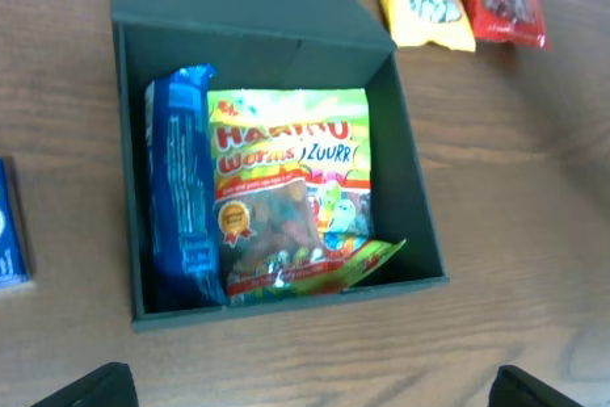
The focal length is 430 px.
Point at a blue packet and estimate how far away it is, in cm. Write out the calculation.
Position in the image: (181, 184)
Edges: (149, 189), (212, 186)
Apparent span = √((212 - 149)² + (189 - 186)²) = 63 px
True span ≈ 4.1 cm
Distance = focal length × true span / apparent span = 430 × 4.1 / 63 = 28.0 cm
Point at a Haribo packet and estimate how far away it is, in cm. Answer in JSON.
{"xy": [289, 135], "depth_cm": 33.3}
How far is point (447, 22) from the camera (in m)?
0.444
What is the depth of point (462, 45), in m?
0.454
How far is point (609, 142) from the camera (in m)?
0.529
